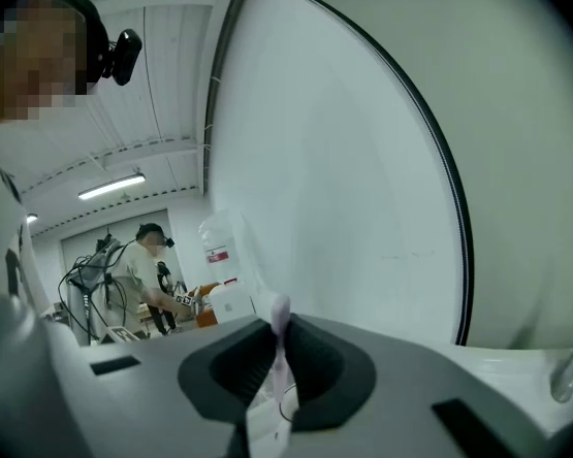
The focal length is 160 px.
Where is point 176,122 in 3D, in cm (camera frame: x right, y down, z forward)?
(-140.6, -141.4, 152.8)

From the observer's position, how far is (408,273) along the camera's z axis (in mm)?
269

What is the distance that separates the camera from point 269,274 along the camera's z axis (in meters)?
0.931

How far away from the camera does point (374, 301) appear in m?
0.345

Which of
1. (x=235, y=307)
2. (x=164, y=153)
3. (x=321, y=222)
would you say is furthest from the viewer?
(x=164, y=153)

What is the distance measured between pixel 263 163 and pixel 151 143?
7.467ft

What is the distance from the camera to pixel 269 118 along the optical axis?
59.3cm

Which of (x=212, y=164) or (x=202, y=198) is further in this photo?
(x=202, y=198)

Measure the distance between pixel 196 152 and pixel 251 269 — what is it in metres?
2.008

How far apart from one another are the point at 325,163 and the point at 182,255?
12.371ft

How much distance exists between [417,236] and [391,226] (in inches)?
2.20

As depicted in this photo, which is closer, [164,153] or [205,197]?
[164,153]

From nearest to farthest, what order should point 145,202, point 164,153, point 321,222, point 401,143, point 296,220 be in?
point 401,143 < point 321,222 < point 296,220 < point 164,153 < point 145,202

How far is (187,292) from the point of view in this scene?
9.913 feet

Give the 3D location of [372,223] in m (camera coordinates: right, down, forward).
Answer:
(0.192, -0.014, 0.328)

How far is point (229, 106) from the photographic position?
1.020 meters

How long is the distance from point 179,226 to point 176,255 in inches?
27.26

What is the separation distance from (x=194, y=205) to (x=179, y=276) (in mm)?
1753

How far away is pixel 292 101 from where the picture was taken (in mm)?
451

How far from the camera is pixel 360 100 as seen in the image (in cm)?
27.3

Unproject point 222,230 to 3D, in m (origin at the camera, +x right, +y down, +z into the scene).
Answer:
(-0.491, 0.010, 1.138)

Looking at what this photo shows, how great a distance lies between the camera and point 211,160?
84.91 inches

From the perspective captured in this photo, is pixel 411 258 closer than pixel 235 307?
Yes
